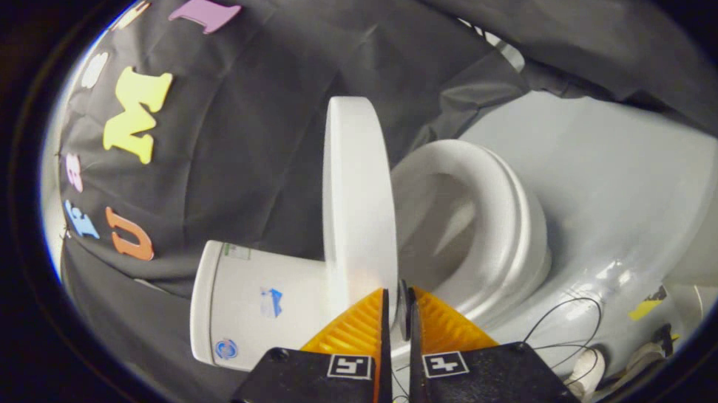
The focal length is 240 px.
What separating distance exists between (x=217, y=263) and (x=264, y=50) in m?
0.70

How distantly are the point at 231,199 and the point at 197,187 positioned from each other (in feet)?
0.51

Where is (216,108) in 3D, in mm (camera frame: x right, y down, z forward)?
(-477, -328, 606)

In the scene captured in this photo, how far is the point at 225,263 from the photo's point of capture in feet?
1.61

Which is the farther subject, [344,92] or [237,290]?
[344,92]

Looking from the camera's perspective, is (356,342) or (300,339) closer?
(356,342)

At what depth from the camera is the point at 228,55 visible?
0.52 m

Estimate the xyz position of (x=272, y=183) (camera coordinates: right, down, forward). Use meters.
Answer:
(-0.317, -0.072, 0.826)

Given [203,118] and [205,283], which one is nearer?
[205,283]

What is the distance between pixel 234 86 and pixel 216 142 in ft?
0.71

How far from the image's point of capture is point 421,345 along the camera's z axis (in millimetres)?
72

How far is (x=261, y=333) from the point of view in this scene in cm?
38.4

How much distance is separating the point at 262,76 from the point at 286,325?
2.537 feet

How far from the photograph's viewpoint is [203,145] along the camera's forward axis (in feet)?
2.15

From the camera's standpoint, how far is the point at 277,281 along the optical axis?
0.52 metres

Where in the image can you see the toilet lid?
[359, 199]

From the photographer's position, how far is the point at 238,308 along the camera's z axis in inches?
16.18

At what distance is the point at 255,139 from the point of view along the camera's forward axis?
0.71m

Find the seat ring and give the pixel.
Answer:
(501, 221)

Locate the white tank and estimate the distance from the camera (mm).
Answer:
[250,302], 437 mm
